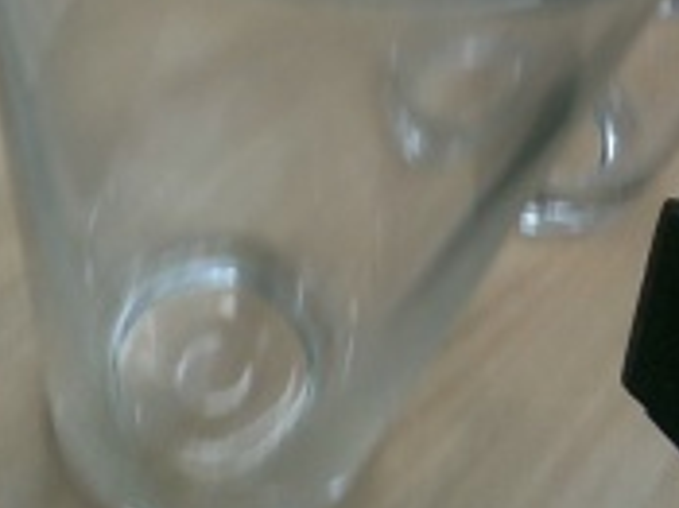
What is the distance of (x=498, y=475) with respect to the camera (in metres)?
0.155

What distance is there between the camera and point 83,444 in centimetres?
12.6

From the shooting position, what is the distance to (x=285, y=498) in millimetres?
133

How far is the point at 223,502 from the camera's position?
129 millimetres

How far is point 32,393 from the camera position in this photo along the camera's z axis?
145 mm

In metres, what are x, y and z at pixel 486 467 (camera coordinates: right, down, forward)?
(0.024, 0.037, 0.156)

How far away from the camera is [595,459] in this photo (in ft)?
0.528

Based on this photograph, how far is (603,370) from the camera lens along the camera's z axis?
0.565 ft

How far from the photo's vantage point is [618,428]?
0.166 meters

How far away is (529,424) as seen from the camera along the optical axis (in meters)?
0.162
